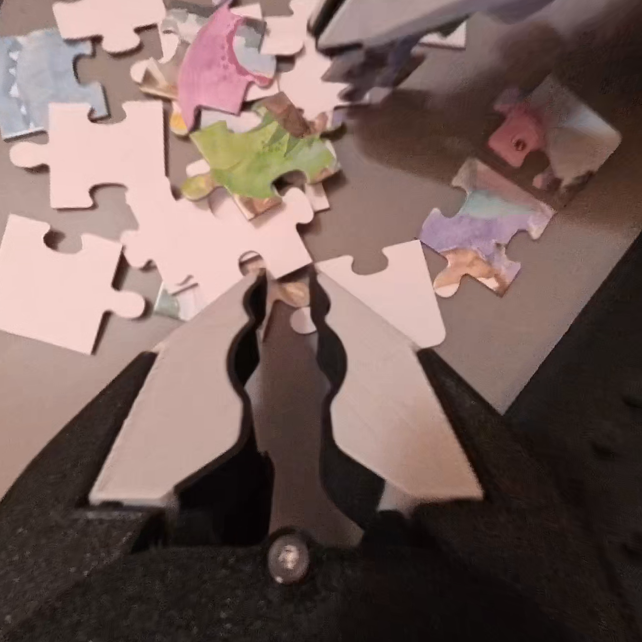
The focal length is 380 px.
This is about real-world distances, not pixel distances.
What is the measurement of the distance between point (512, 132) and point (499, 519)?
0.17 metres

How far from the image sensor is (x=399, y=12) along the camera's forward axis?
0.347 ft

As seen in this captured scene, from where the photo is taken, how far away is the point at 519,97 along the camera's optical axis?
181 millimetres

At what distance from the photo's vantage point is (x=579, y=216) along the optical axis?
17.8cm

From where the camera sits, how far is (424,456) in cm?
7.2

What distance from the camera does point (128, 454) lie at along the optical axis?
0.07 metres

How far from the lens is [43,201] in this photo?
15.2 centimetres

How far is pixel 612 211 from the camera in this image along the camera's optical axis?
180 millimetres

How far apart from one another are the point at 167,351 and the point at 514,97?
0.19 meters

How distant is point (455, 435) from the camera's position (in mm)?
76

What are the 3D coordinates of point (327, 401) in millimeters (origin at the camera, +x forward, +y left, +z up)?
(155, -1, -32)

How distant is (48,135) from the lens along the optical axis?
154mm

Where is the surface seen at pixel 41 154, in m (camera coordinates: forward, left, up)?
(0.152, 0.119, 0.071)

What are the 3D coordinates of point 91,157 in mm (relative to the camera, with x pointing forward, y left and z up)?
(154, 98, 70)

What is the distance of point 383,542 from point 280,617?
0.02m

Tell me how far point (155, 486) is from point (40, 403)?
0.376 ft
